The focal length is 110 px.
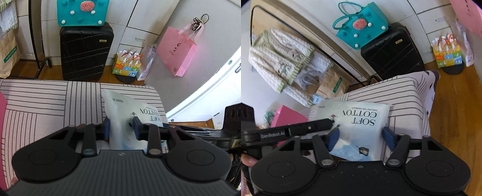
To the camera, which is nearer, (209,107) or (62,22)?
(62,22)

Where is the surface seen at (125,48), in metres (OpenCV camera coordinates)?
(0.041, -0.431, 1.034)

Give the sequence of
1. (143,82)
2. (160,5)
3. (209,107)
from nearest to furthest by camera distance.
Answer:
(160,5) → (209,107) → (143,82)

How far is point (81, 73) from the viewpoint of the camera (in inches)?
33.70

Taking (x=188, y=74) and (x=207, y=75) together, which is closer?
(x=207, y=75)

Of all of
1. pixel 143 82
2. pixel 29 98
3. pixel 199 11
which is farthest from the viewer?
pixel 143 82

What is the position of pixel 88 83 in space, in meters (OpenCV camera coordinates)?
(-0.070, -0.021, 0.236)

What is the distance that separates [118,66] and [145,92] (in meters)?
0.821

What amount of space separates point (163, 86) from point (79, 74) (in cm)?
70.5

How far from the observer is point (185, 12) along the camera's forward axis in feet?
2.008

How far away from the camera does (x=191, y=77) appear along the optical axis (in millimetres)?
627

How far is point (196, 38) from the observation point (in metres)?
0.550

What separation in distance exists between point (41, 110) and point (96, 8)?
2.005 ft

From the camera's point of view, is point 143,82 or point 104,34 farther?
point 143,82

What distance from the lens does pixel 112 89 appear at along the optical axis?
0.249 m

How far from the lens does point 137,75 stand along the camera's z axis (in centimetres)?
121.2

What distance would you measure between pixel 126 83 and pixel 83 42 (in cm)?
63.8

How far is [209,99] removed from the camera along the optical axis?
70.7 cm

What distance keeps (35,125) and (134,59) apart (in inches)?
39.43

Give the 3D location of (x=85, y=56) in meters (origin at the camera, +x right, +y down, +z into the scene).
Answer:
(-0.251, -0.249, 0.727)

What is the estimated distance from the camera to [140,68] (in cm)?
113.2

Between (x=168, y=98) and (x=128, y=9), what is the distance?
77.1 cm

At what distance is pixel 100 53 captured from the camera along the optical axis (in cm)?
74.3
